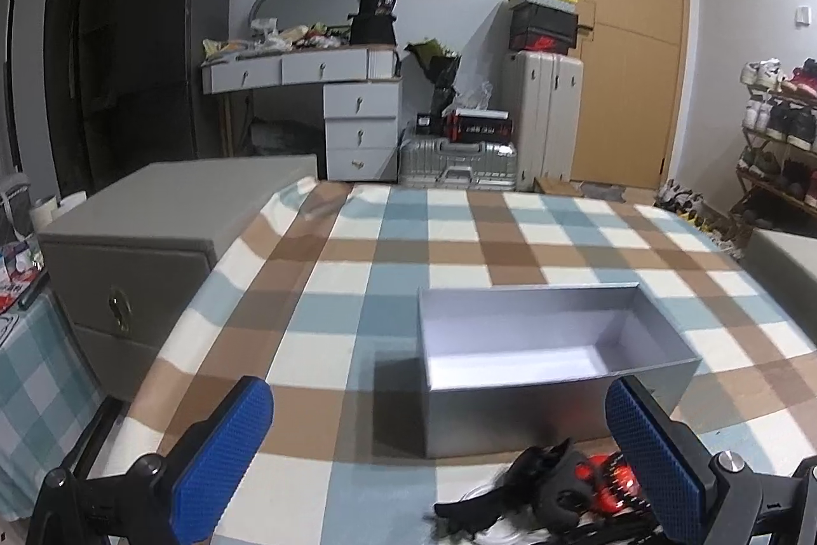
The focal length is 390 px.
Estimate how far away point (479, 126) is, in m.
1.472
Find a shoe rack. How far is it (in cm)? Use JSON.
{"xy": [756, 140], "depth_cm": 130.8}
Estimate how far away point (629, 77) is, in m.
1.971
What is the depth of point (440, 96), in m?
1.882
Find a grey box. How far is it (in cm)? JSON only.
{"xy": [520, 364], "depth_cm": 29.9}
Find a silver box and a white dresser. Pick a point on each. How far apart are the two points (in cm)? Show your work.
Silver box: at (429, 161), depth: about 151.6 cm
White dresser: at (361, 89), depth: about 157.5 cm
Offset in the image plane: about 47.3 cm
Depth offset = 157.5 - 151.6 = 5.9 cm
Straight-line distance = sqrt(offset in the image plane^2 + depth offset^2) = sqrt(47.3^2 + 5.9^2) = 47.7 cm
